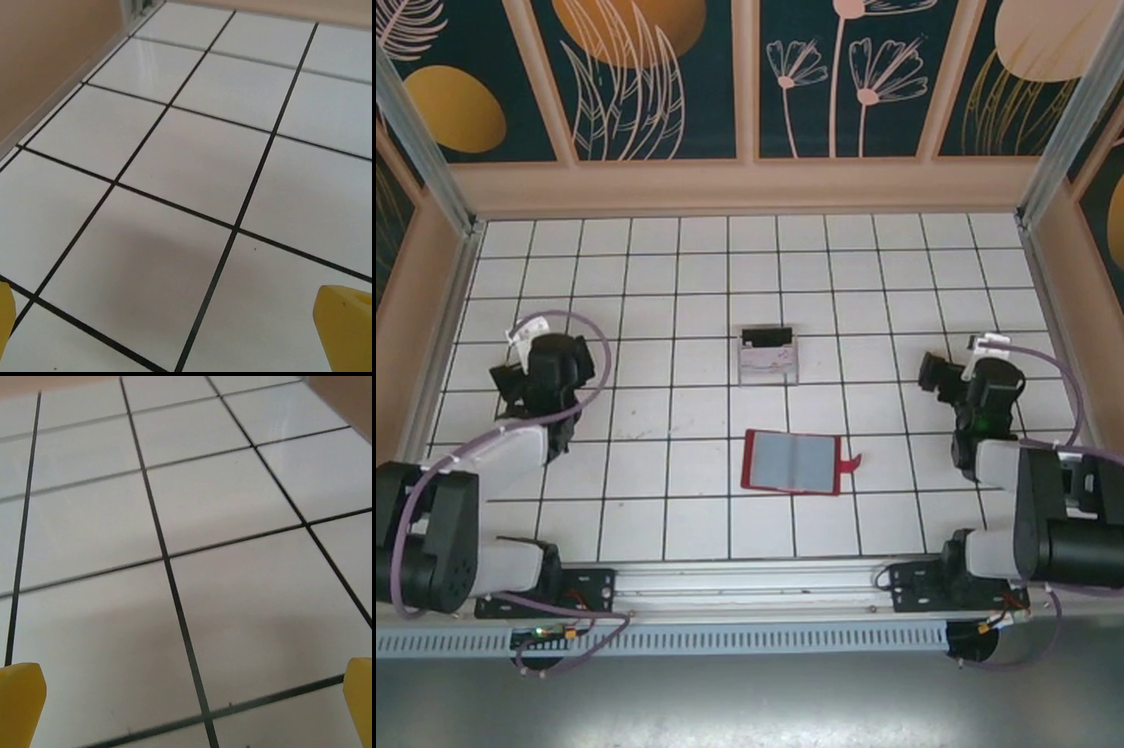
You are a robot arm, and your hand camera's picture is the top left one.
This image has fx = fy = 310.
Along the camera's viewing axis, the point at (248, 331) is 17.9 cm out.
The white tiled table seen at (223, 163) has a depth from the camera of 25.3 cm.
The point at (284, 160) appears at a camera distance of 25.4 cm.
